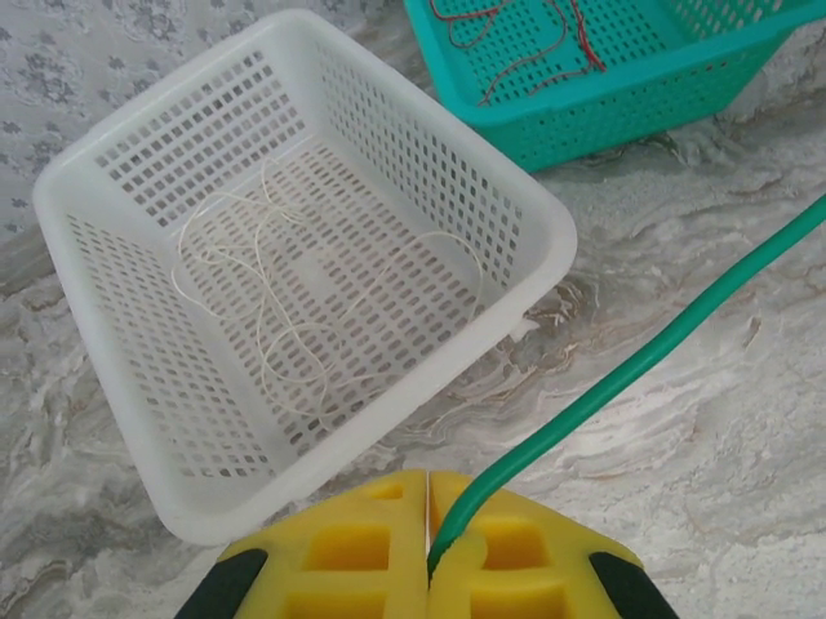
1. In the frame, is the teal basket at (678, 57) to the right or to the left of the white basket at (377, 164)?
Right.
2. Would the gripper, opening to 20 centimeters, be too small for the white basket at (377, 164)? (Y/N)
Y.
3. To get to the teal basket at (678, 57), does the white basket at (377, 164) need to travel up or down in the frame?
Up.
